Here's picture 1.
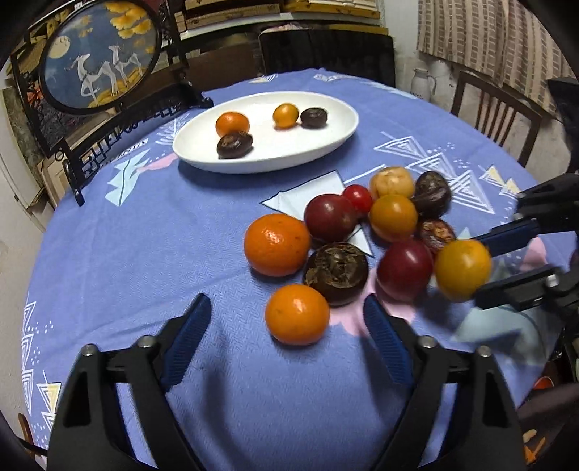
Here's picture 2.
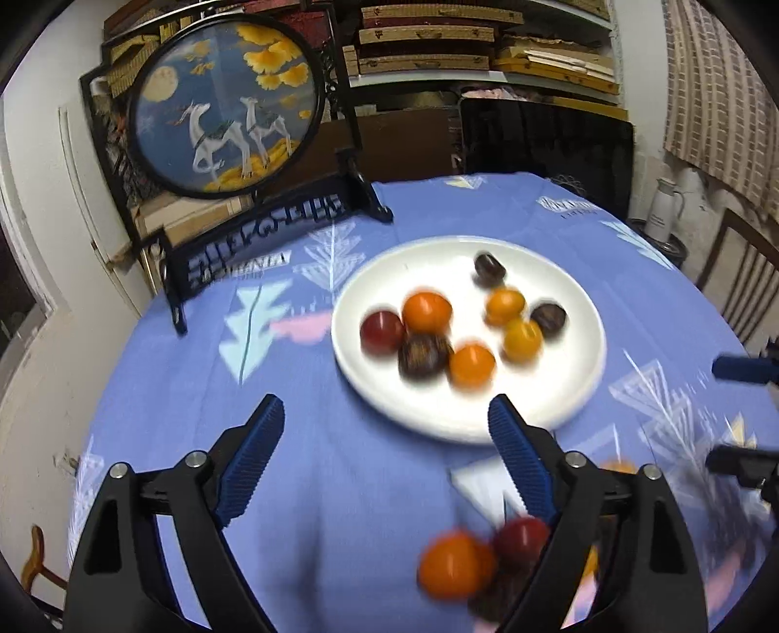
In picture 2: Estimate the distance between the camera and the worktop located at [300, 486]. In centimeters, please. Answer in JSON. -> {"value_cm": 19.3}
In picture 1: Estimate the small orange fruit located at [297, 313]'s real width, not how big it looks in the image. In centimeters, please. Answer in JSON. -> {"value_cm": 3.5}
